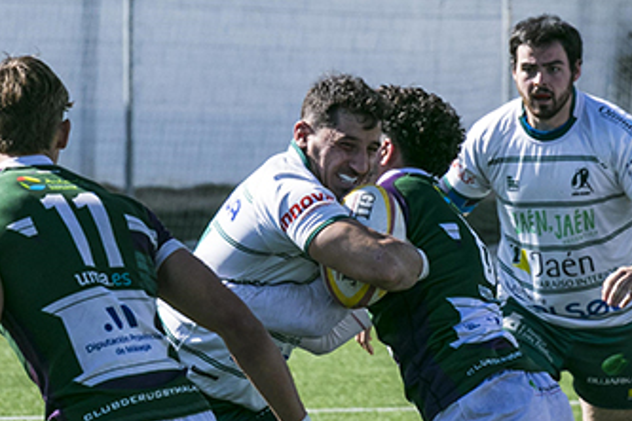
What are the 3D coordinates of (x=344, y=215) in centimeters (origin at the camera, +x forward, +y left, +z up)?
(825, -8, -1)

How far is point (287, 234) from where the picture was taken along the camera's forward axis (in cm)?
843

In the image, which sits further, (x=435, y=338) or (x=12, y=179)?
(x=435, y=338)

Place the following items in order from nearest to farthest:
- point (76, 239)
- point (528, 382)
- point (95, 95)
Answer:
point (76, 239), point (528, 382), point (95, 95)

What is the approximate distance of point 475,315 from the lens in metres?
8.59

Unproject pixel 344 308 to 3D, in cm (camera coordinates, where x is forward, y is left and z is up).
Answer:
(914, -9, -29)

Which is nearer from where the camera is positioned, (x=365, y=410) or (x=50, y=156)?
(x=50, y=156)

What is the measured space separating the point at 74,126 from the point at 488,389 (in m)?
33.9

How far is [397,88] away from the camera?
9.43m

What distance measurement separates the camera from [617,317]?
39.9 ft

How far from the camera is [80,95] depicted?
43004 millimetres

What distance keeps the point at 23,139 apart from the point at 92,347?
609 mm

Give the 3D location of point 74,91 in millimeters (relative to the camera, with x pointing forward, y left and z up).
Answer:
(42411, 3350, 1650)

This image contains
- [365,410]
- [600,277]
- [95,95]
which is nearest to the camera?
[600,277]

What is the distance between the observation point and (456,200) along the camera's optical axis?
12.8m

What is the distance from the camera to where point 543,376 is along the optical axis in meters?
8.69

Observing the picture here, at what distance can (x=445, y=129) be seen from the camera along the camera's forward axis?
8.94m

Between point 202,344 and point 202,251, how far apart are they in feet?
1.03

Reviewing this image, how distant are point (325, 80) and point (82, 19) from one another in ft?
114

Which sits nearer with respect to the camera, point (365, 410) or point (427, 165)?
point (427, 165)

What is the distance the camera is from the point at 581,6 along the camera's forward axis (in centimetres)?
4807

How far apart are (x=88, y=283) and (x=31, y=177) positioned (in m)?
0.31

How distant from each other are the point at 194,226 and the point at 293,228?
32722mm
